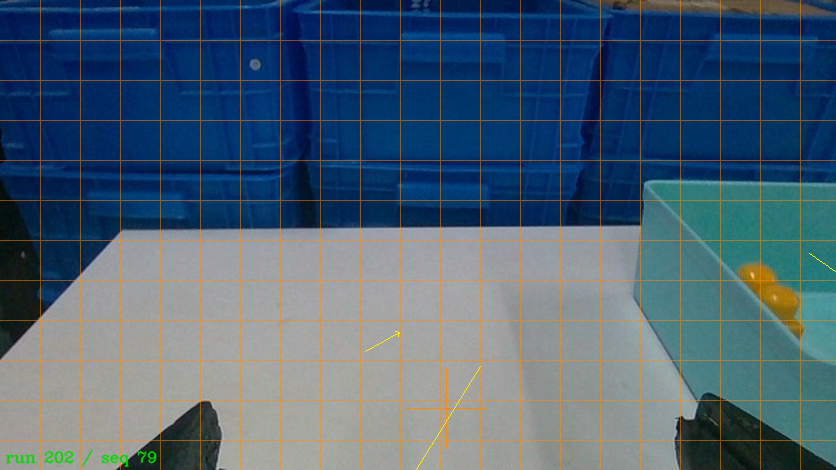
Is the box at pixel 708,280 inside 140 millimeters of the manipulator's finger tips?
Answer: No.
